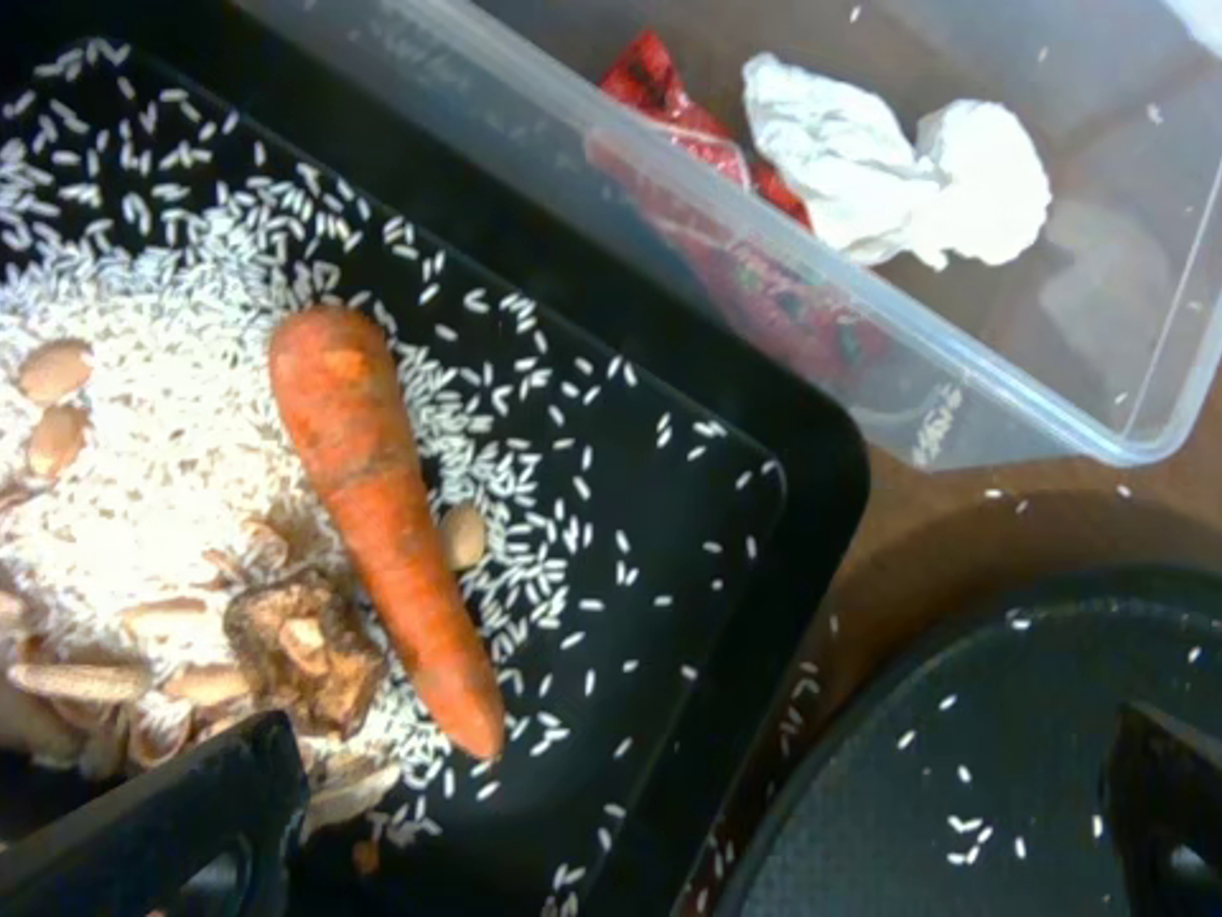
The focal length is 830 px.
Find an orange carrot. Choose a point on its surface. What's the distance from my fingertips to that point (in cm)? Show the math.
Where the fingertips would meet: at (700, 753), depth ≈ 9.5 cm
Orange carrot: at (337, 390), depth ≈ 21.0 cm
Forward = object depth − fingertip depth = 21.0 − 9.5 = 11.5 cm
Right of the fingertips ≈ -9.4 cm
Down from the fingertips ≈ -5.1 cm
Straight-line distance = √(forward² + right² + down²) = √(11.5² + (-9.4)² + (-5.1)²) = 15.7 cm
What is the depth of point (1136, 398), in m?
0.218
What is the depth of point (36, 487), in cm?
20.7
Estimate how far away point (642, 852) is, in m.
0.231
